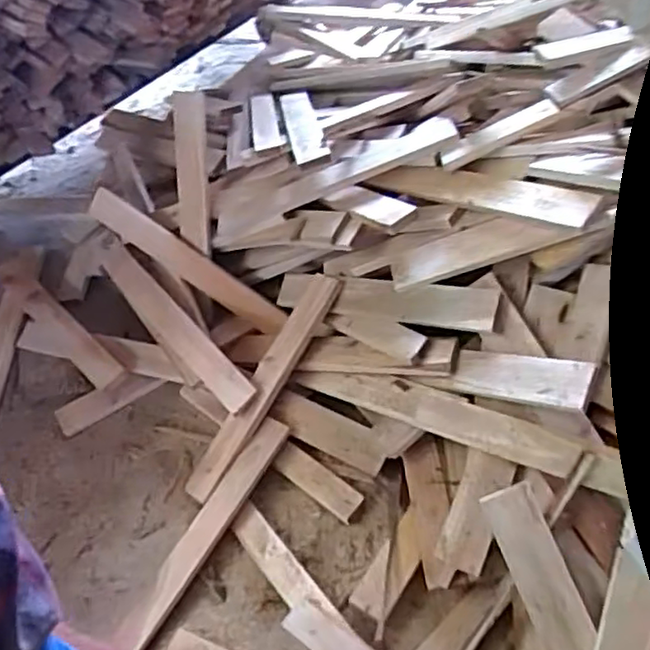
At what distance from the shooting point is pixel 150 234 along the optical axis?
1.49 meters

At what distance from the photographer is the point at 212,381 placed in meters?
1.35

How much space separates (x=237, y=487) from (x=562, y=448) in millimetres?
590

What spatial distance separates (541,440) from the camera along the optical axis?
1.03 metres

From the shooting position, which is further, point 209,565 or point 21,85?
point 21,85

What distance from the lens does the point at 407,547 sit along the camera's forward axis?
114.7 centimetres

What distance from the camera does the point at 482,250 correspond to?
1.19 metres

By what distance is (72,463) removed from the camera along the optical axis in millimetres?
1359

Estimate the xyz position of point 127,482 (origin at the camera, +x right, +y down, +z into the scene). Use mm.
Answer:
(-390, 311, 1310)

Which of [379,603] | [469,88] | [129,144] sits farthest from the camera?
[129,144]

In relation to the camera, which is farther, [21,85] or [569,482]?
[21,85]

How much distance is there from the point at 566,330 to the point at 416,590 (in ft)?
1.66

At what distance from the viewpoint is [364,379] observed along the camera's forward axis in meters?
1.25

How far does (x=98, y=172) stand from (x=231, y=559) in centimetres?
119.2

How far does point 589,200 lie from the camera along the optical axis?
3.553 feet

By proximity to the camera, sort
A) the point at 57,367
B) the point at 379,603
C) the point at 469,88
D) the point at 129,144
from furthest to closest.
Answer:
the point at 129,144, the point at 57,367, the point at 469,88, the point at 379,603

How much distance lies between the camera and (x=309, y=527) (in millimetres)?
1209

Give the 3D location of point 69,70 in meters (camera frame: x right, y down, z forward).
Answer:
(-0.616, -0.614, 1.600)

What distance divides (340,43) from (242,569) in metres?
1.53

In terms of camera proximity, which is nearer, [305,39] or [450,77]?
[450,77]

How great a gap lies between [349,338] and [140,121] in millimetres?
1016

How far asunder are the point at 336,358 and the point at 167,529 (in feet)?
1.49

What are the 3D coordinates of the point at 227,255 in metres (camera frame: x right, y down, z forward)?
(-0.222, -0.158, 1.506)
